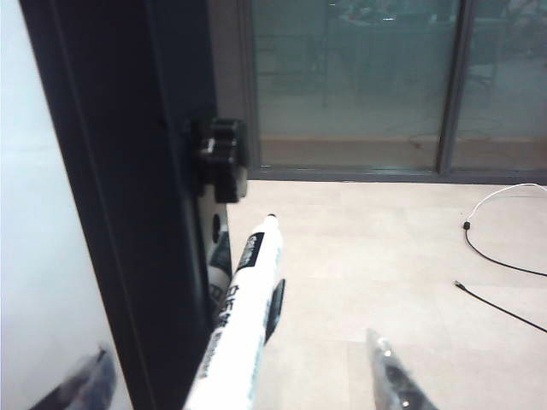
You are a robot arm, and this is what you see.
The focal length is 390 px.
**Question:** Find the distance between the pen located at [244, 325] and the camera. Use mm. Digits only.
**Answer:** 112

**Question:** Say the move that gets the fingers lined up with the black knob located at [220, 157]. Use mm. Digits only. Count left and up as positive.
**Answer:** [+6, +41]

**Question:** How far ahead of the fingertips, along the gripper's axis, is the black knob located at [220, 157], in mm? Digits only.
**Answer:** 27

